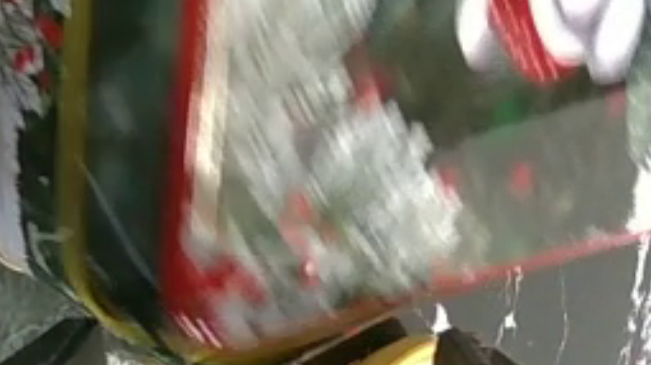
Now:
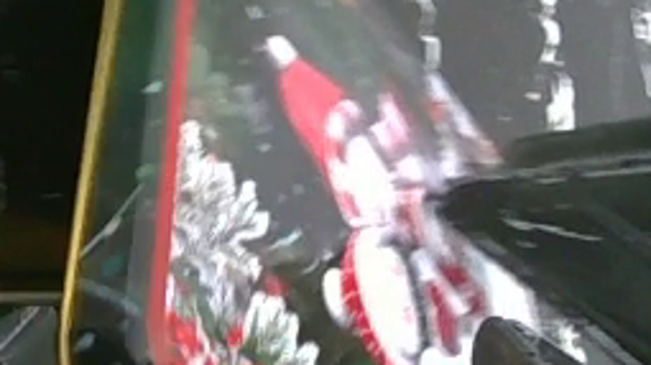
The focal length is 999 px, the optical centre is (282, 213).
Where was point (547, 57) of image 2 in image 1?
out of view
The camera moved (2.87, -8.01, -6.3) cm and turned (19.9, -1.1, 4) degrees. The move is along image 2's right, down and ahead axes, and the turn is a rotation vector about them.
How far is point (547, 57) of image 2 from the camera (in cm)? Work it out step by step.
In image 1: out of view, so can't triangulate
Depth by eye ≈ 39.1 cm
